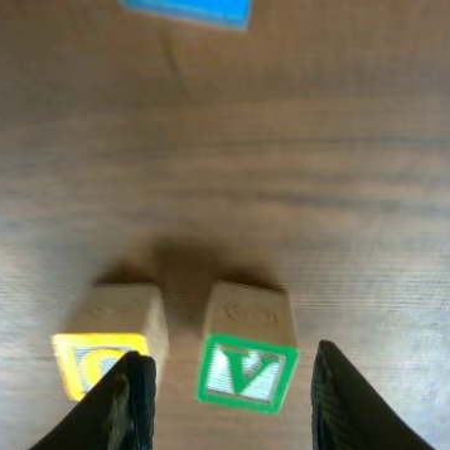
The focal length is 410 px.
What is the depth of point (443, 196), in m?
0.137
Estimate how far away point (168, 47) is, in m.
0.124
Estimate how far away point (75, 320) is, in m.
0.138
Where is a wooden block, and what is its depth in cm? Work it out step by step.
Pixel: (250, 357)
Edge pixels: (241, 407), (259, 289)
Size in pixels = √((259 - 241)² + (407 - 289)²) = 119 px
Actual size ≈ 4.1 cm
Depth = focal length × actual size / size in pixels = 410 × 4.1 / 119 = 14.1 cm
